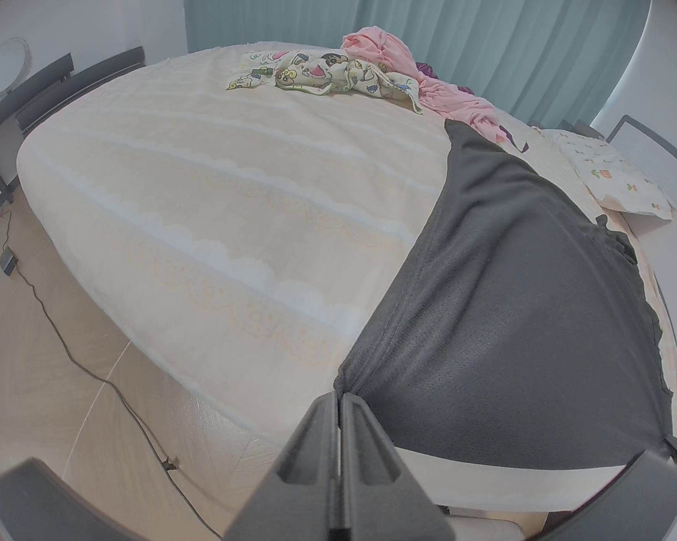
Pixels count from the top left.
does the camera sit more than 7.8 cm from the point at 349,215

yes

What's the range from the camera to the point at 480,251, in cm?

14 cm

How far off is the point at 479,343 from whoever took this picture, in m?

0.10 m

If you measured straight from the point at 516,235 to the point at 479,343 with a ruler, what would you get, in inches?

5 in

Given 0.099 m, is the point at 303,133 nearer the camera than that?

no

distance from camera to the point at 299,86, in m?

0.30 m

